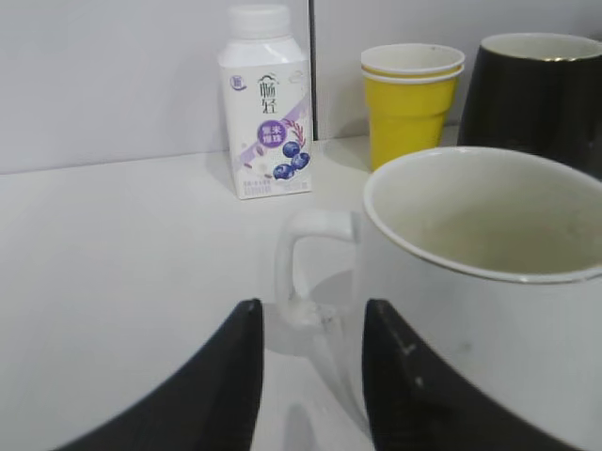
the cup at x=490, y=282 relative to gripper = Right 4.4 cm, up 1.8 cm, forward 0.2 cm
